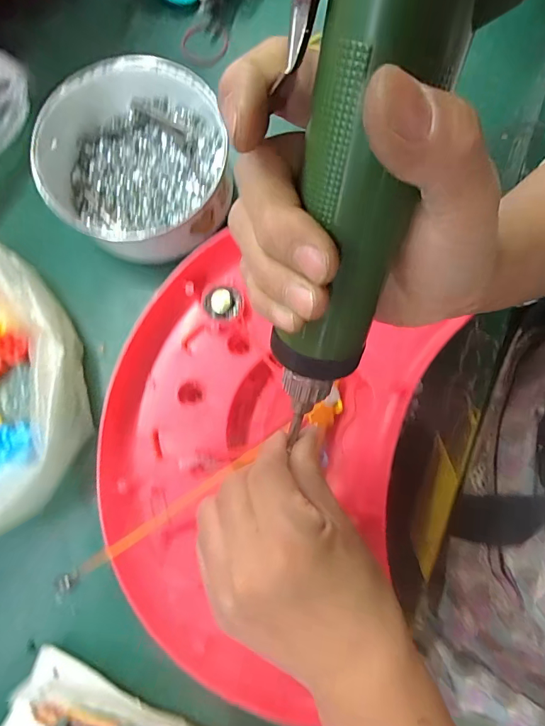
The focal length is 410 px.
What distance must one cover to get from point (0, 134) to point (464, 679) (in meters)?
0.580

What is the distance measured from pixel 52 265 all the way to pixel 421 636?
0.451m

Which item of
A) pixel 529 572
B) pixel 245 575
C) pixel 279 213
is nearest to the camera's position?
pixel 279 213

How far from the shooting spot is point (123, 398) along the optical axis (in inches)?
12.18

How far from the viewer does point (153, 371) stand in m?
0.321

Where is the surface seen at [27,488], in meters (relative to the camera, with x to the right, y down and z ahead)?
(-0.158, 0.082, 0.282)

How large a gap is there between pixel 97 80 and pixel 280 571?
1.218 ft

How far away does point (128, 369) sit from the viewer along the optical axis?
316mm

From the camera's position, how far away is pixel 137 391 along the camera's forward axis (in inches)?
12.40

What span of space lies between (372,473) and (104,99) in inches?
14.14

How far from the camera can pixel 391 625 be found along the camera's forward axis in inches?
6.98

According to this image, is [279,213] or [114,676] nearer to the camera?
[279,213]

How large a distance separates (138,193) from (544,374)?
1.155 feet

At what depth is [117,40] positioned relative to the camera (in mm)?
433

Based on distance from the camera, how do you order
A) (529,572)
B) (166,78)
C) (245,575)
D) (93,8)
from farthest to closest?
(93,8) → (166,78) → (529,572) → (245,575)

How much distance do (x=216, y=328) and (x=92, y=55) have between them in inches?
13.59

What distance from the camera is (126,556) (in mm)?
267

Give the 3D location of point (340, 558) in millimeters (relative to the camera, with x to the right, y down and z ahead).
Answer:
(30, 84, 171)

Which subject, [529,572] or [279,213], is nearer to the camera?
[279,213]

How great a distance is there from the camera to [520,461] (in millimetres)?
262

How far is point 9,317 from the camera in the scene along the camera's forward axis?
332 mm

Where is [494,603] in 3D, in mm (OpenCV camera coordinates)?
(154, 167, 267)
